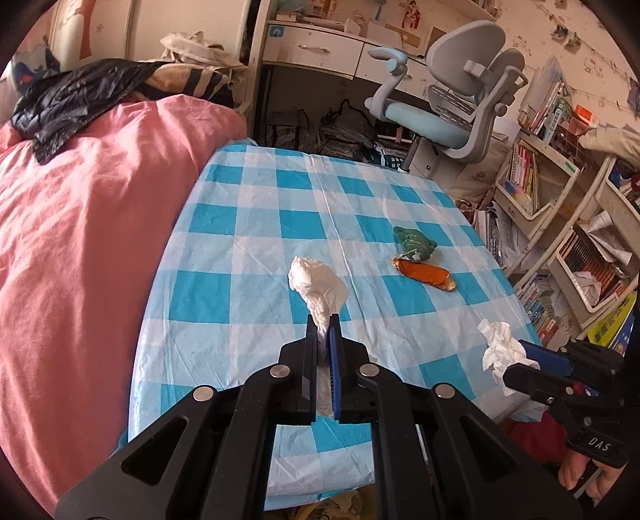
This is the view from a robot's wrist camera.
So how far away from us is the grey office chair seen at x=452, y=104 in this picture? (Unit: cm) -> 57.5 centimeters
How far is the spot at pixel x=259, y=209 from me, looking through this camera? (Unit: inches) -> 12.2 inches
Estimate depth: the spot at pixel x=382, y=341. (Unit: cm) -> 21.6 centimeters
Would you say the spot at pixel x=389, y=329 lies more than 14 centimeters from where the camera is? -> Yes
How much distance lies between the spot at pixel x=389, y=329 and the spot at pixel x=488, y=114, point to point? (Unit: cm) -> 72.0 centimeters
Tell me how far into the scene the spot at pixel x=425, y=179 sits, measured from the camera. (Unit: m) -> 0.519 meters
